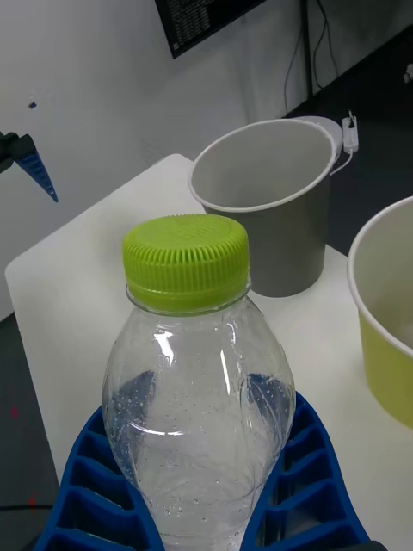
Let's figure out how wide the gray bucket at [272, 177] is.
18.1 cm
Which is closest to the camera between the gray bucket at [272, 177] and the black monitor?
the gray bucket
